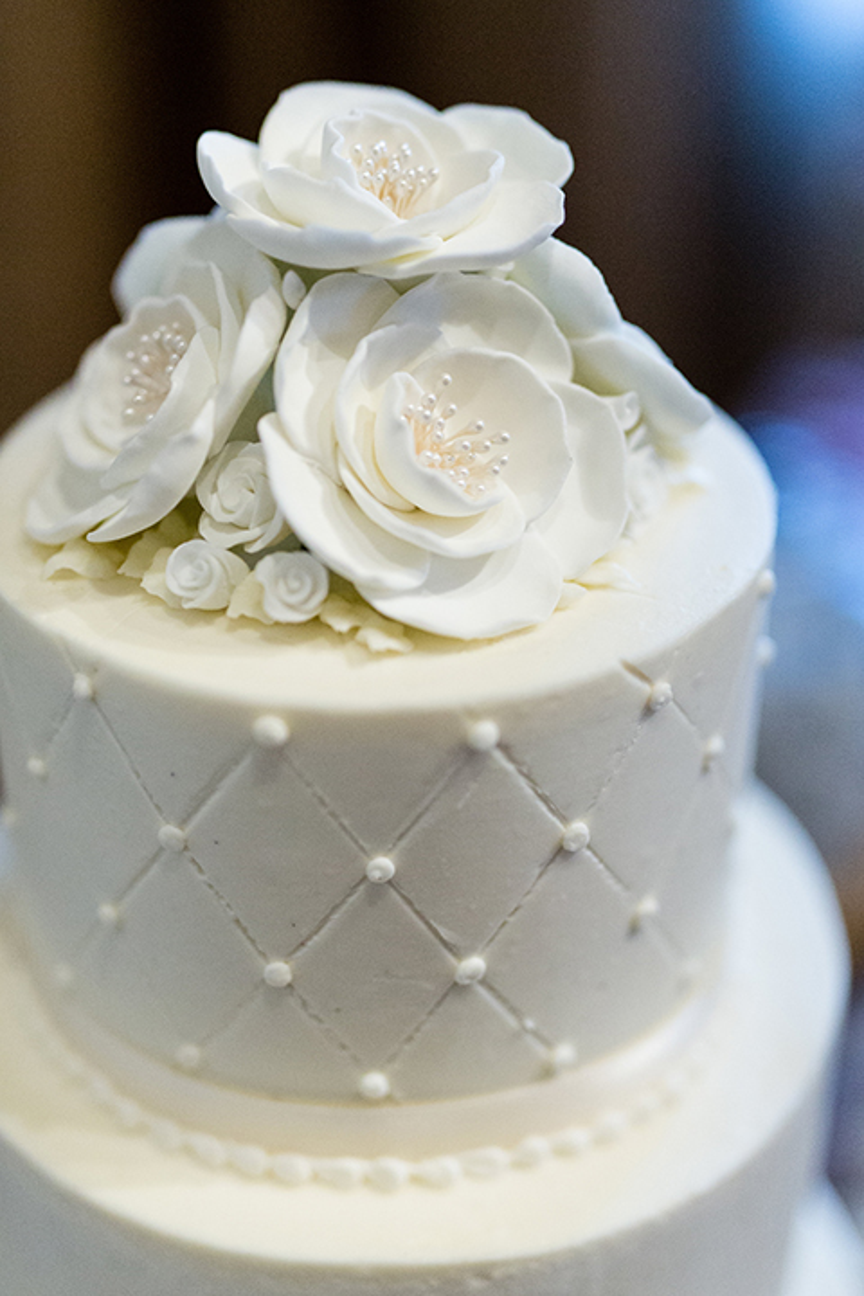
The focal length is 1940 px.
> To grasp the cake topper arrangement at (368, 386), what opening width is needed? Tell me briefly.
The width of the cake topper arrangement at (368, 386) is 119mm.
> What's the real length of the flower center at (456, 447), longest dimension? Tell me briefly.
The span of the flower center at (456, 447) along its longest direction is 22mm.
